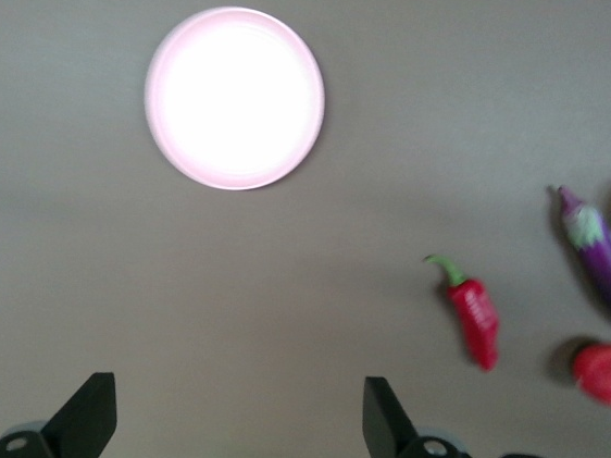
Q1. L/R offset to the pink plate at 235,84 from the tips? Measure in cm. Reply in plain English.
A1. Approximately 2.6 centimeters left.

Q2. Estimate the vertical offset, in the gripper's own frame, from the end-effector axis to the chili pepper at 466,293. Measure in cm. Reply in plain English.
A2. You'd move 3.3 centimeters down.

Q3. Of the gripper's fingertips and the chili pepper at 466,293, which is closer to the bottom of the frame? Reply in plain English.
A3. The gripper's fingertips are nearer the bottom of the frame than the chili pepper at 466,293.

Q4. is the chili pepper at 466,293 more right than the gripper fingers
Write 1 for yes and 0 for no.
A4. 1

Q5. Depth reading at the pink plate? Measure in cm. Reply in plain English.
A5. It's roughly 48.7 centimeters from the lens.

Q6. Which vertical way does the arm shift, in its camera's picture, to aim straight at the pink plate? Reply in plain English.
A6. Up, as the camera sees it.

